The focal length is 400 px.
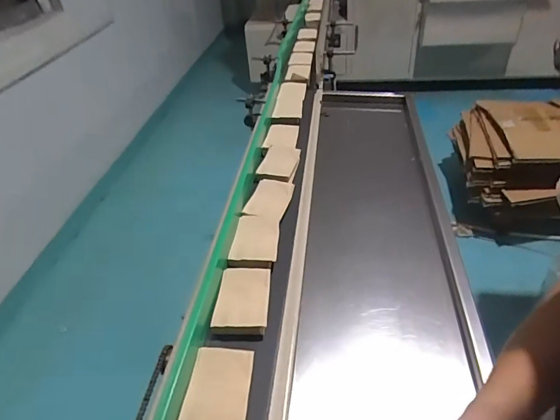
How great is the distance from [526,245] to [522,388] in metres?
1.668

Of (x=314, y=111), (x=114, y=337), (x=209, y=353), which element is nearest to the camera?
(x=209, y=353)

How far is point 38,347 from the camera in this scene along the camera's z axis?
2074mm

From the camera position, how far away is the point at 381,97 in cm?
112.0

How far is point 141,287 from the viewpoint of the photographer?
2528 mm

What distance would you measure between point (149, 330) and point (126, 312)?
183mm

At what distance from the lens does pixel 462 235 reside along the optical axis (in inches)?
74.47

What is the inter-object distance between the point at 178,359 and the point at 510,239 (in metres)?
1.803

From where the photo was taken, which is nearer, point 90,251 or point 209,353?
point 209,353

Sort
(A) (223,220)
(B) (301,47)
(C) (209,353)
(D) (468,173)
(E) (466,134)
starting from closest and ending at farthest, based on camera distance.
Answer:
(C) (209,353), (A) (223,220), (B) (301,47), (D) (468,173), (E) (466,134)

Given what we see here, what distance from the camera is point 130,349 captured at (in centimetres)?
242.5

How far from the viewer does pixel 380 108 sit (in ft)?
3.716

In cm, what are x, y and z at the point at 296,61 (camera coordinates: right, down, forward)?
(5.6, -51.5, 137.5)

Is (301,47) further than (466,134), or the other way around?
(466,134)

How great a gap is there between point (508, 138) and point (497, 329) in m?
0.773

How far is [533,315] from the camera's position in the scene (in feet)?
1.231

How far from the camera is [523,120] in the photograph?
1728mm

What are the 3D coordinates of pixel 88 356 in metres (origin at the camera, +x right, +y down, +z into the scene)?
(-1.039, 0.796, 2.265)

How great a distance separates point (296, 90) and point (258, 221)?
0.627 metres

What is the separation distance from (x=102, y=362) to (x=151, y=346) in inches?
10.81

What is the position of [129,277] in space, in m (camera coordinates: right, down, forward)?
(-0.915, 0.408, 2.498)

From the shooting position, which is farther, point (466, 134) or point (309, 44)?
point (466, 134)

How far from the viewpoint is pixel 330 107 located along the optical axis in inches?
43.57
